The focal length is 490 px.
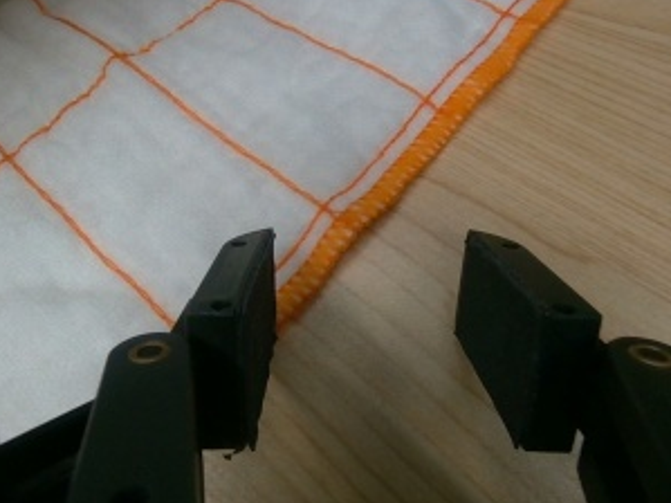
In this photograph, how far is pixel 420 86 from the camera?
0.472 ft

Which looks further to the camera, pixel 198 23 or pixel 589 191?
pixel 198 23

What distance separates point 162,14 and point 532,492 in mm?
174

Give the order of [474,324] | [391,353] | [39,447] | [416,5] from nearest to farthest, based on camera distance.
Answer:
1. [39,447]
2. [474,324]
3. [391,353]
4. [416,5]

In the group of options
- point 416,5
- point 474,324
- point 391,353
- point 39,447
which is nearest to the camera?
point 39,447

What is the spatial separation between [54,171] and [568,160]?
141mm

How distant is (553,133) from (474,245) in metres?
0.067

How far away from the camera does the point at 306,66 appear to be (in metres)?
0.149

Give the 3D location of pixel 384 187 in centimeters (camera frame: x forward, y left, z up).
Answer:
(12.8, -1.3, 1.7)

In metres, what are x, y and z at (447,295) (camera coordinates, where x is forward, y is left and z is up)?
(0.114, -0.026, -0.010)

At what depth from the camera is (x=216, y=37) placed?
0.514ft

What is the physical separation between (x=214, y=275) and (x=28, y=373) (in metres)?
0.063

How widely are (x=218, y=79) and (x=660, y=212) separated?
12.7 cm

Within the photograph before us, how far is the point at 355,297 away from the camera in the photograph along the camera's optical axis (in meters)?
0.115

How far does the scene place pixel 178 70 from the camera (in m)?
0.150

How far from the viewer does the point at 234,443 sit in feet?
0.236

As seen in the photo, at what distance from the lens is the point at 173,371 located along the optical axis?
2.41 inches

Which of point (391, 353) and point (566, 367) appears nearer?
point (566, 367)

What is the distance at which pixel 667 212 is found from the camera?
12.2 centimetres

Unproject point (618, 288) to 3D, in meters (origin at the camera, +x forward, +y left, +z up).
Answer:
(0.114, -0.065, -0.009)

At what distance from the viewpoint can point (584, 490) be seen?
2.74 inches

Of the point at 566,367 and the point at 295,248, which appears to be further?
the point at 295,248

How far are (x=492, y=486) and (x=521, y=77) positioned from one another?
11.1 cm
